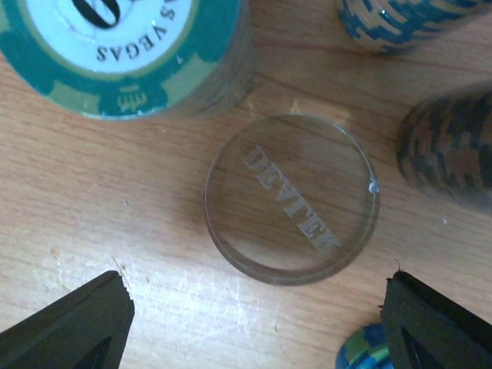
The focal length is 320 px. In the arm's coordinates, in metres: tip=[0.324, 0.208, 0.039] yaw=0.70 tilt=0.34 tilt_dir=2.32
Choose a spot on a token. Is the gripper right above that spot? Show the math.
Token: at (120, 48)
Going straight down, the gripper lands at: (256, 255)
Gap right in the image ≈ -0.020 m
Gap up in the image ≈ 0.059 m
Image right, in the arm's axes = (cos(yaw), sin(yaw)) = (cos(0.70), sin(0.70)) = (0.765, 0.644)
Image up, in the arm's axes = (-sin(yaw), cos(yaw)) = (-0.644, 0.765)
Move = gap right × image right + gap up × image up = -0.020 × (0.765, 0.644) + 0.059 × (-0.644, 0.765) = (-0.053, 0.032) m
Goal = tip + move = (0.324, 0.208) + (-0.053, 0.032) = (0.271, 0.240) m
Distance to move = √((-0.053)² + 0.032²) = 0.062 m
Lined up (within 0.02 m)? 0.062 ≥ 0.02, so no
